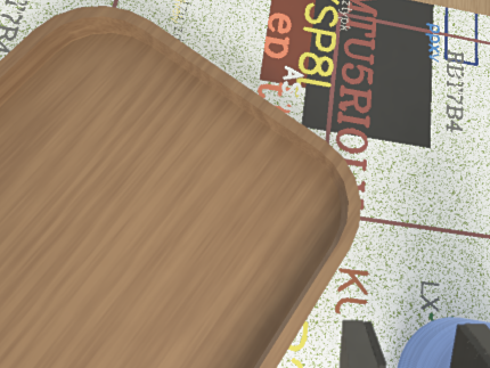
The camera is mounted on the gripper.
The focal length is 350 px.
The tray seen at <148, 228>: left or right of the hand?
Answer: Left
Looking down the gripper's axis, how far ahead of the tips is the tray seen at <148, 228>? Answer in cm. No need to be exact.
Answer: Approximately 8cm
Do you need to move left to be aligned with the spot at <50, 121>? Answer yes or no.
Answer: Yes
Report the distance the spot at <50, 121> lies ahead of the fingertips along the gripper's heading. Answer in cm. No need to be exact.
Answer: Approximately 10cm
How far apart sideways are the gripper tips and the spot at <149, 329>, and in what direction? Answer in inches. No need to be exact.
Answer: Left 4in
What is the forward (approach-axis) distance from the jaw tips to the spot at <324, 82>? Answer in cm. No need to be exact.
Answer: Approximately 14cm
